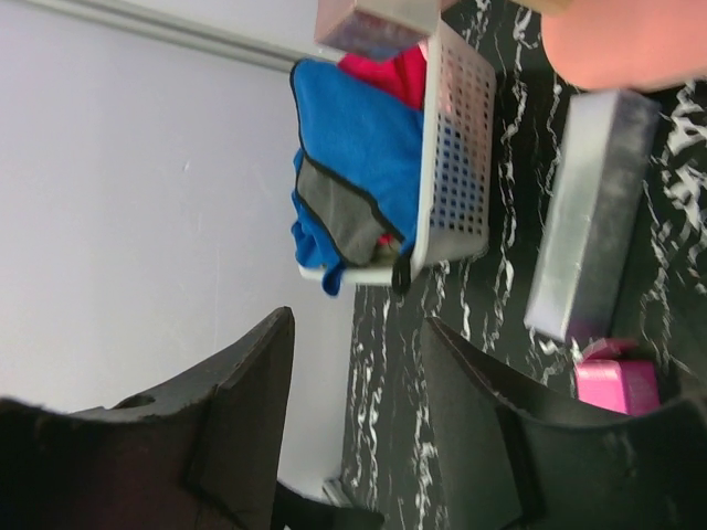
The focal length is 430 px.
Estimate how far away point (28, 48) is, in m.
0.573
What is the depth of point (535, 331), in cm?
37.4
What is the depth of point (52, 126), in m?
0.590
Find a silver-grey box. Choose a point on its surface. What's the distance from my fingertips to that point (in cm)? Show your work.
Where the fingertips would meet: at (352, 326), depth ~ 14.9 cm
Silver-grey box: at (610, 129), depth ~ 27.5 cm
Ahead = object depth - fingertip depth = 27.5 - 14.9 = 12.6 cm
Right of the fingertips ~ 16.4 cm
Down from the fingertips ~ -10.9 cm
Distance = sqrt(ahead**2 + right**2 + down**2) = sqrt(12.6**2 + 16.4**2 + (-10.9)**2) = 23.4 cm
